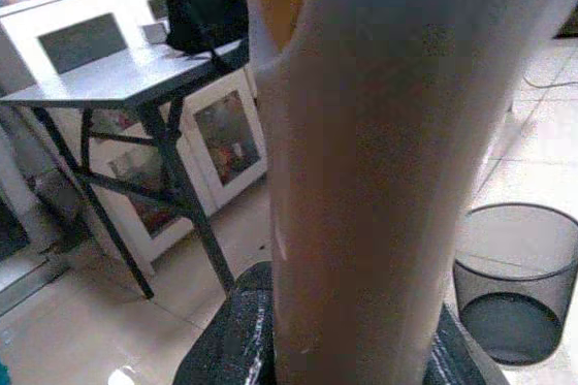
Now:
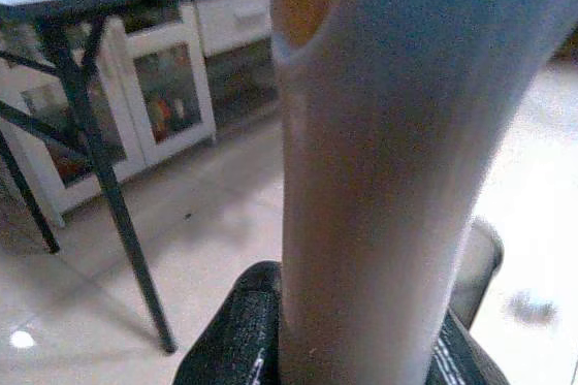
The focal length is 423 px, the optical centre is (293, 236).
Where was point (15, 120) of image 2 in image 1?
[111, 186]
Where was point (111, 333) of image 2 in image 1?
hidden
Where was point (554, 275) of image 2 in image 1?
out of view
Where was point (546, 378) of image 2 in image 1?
out of view
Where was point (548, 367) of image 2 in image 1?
out of view
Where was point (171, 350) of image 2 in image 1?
hidden
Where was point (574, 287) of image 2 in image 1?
out of view
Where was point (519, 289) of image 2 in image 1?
out of view
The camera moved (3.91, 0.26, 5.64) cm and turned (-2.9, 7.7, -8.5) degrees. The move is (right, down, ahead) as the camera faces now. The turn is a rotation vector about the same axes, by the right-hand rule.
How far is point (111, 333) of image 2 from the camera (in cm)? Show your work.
Match in image 1: hidden, so can't triangulate
Estimated depth: about 93.9 cm
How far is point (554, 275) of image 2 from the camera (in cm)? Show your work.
Match in image 1: out of view, so can't triangulate
Estimated depth: about 98.4 cm
